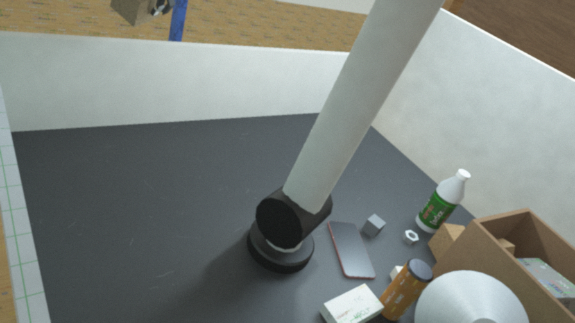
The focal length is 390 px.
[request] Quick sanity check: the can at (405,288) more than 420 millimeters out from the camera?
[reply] Yes.
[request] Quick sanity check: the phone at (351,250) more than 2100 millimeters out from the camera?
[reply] No.
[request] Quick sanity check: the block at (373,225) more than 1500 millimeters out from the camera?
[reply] No.
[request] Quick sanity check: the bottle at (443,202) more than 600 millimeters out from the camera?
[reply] Yes.
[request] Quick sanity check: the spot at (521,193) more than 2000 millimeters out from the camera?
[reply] No.
